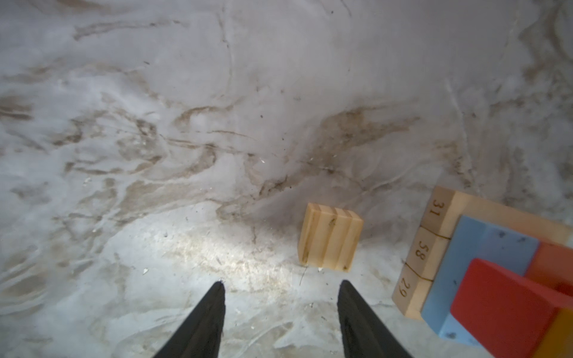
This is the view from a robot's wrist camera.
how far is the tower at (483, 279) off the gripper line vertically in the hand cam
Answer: 0.8 cm up
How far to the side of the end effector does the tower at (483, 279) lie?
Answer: 9.3 cm to the right
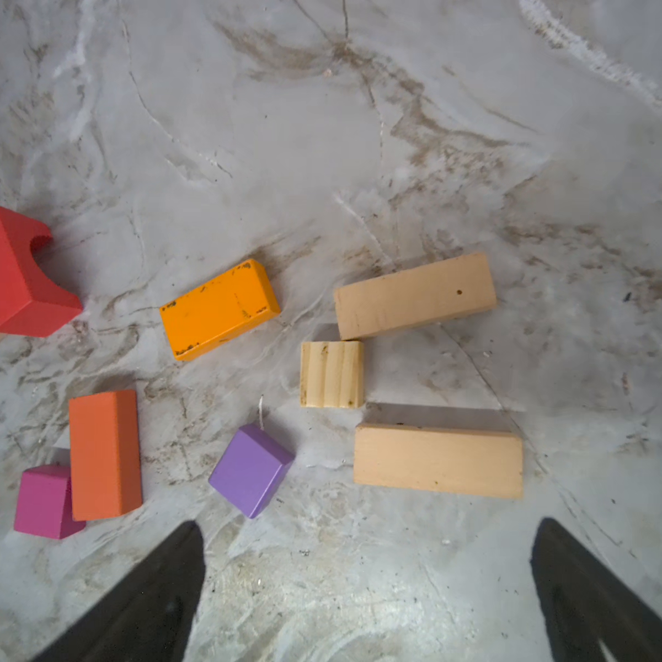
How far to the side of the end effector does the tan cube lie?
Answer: 1.6 cm to the left
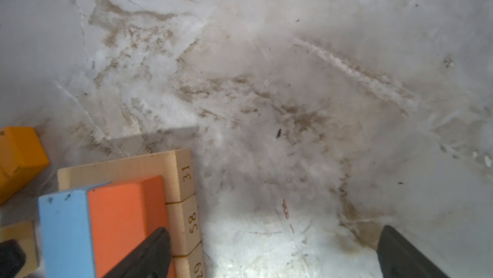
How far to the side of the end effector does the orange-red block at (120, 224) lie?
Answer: 6.9 cm to the left
